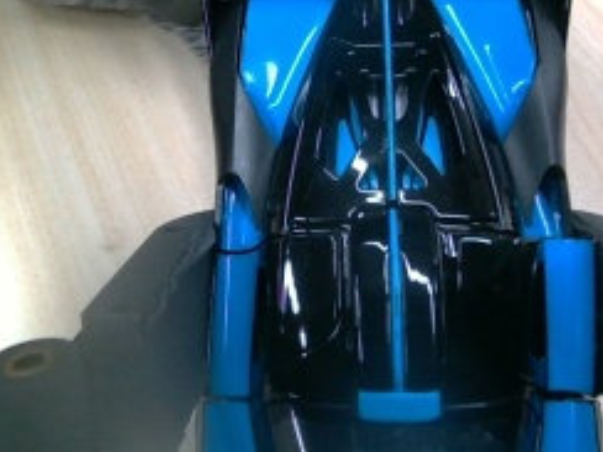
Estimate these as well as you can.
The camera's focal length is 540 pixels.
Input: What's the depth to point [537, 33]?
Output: 0.081 metres
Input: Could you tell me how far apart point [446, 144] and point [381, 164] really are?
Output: 0.010 metres
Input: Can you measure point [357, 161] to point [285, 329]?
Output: 0.027 metres
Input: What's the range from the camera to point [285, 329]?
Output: 0.077 metres
